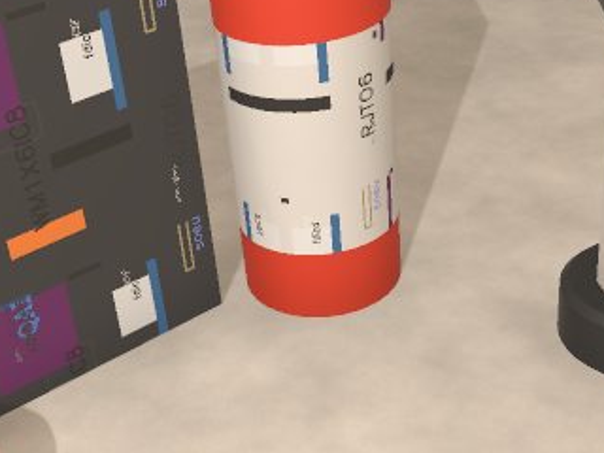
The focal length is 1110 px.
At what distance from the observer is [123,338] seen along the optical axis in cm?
57.8

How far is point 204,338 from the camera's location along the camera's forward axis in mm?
588

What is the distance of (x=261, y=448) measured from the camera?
1.681 feet

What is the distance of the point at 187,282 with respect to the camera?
59.1 centimetres

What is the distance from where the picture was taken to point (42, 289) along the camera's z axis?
0.534 meters

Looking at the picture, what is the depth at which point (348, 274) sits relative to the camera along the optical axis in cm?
58.4

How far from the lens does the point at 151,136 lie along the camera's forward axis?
54.2cm

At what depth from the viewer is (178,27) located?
0.528 metres

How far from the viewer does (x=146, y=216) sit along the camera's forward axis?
1.829 feet
